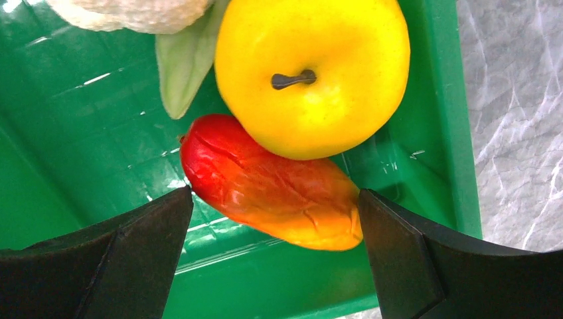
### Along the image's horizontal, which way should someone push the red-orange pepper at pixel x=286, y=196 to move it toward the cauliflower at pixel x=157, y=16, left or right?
left

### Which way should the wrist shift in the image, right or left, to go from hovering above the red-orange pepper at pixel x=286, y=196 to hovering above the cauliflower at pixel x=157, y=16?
left

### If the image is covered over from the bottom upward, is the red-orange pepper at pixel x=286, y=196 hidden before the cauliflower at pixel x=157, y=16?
yes

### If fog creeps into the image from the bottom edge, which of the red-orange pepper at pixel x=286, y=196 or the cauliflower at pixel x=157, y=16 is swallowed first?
the red-orange pepper

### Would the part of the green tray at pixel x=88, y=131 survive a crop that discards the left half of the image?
no

